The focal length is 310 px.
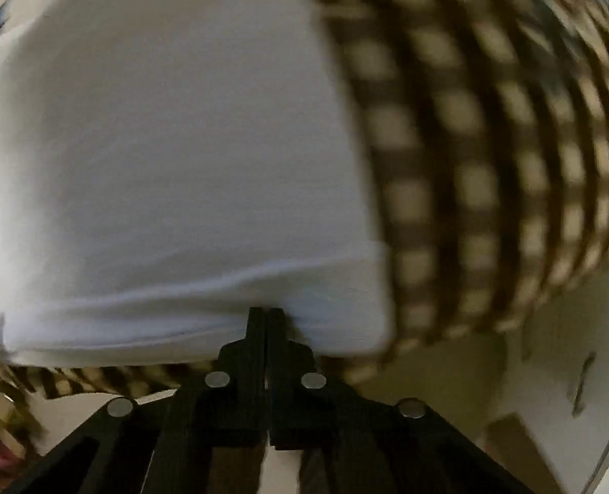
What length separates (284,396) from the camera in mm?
80

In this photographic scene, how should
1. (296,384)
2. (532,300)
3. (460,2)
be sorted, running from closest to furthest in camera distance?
(296,384)
(460,2)
(532,300)

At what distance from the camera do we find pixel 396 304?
0.516 ft

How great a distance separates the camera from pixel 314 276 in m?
0.146

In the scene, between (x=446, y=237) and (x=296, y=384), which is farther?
(x=446, y=237)

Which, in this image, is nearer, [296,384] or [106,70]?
[296,384]

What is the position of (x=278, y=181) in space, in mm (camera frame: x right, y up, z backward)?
(-11, 30, -139)

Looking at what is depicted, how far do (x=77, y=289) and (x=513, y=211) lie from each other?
0.254 meters

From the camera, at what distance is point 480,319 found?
17.0 centimetres

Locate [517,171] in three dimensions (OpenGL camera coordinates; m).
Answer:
(0.112, 0.037, -0.132)

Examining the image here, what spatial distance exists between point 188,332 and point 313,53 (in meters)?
0.155

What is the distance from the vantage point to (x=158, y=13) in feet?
0.406

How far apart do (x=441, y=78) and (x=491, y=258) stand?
0.097m

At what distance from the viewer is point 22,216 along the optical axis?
14.6cm

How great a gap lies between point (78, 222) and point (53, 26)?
15.1cm

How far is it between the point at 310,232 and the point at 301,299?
0.106 ft

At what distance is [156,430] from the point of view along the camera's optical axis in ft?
0.208

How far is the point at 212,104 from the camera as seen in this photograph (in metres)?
0.133

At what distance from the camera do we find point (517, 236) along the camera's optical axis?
0.470ft

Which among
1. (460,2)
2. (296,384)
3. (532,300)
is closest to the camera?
(296,384)

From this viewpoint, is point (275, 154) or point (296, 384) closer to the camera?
point (296, 384)

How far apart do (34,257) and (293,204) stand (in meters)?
0.175

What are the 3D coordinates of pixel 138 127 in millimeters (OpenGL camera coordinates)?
(-84, 61, -135)
